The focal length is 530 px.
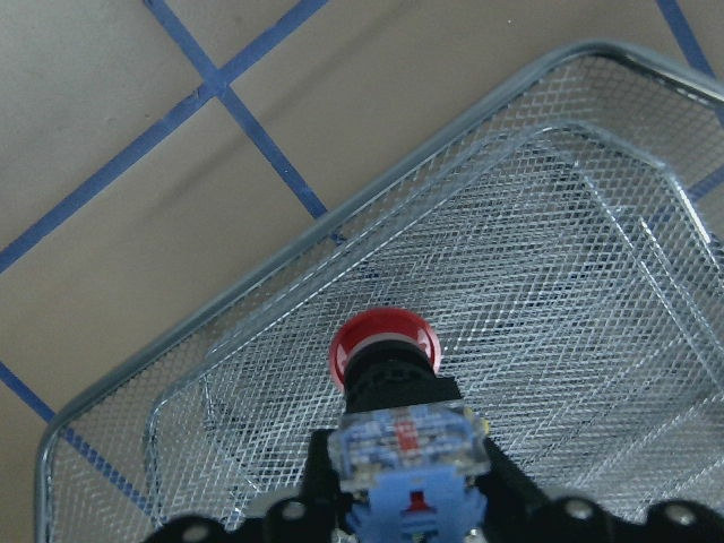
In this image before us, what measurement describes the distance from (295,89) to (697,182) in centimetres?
25.6

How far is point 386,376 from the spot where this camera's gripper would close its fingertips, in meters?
0.03

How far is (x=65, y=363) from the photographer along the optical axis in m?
0.35

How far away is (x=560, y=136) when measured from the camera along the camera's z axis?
1.043ft

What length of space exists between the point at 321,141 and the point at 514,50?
0.408 feet

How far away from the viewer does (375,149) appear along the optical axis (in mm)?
320

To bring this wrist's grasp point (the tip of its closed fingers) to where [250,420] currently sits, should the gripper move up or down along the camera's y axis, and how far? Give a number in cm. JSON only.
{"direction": "down", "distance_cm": 4.1}

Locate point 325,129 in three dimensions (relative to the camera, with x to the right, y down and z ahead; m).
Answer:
(-0.024, -0.085, 0.316)

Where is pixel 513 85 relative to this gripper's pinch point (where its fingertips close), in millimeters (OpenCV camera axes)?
(34, -115, 2)

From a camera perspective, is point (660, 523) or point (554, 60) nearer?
point (660, 523)

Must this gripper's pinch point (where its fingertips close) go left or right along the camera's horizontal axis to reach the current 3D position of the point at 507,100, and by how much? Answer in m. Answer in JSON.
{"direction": "right", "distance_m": 0.032}

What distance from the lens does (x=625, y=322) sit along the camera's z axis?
341 mm

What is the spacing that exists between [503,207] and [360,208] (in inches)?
6.86

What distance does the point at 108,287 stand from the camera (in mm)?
340

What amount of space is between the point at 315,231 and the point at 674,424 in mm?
312

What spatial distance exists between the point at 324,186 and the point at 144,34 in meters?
0.13

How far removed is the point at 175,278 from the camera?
33.9 cm

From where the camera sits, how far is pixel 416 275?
33.1cm

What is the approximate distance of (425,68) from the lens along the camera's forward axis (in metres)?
0.31

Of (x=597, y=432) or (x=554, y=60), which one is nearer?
(x=554, y=60)

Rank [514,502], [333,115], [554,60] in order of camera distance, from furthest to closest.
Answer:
[333,115] → [554,60] → [514,502]

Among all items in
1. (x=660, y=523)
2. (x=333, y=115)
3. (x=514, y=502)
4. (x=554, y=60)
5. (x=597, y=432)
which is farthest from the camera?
(x=597, y=432)

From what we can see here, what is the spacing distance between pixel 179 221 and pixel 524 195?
214 mm

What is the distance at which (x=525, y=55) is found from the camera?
1.009ft

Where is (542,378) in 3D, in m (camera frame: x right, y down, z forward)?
(0.117, 0.070, 0.347)

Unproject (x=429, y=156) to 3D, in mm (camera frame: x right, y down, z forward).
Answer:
(21, -37, 169)

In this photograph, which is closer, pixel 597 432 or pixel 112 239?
pixel 112 239
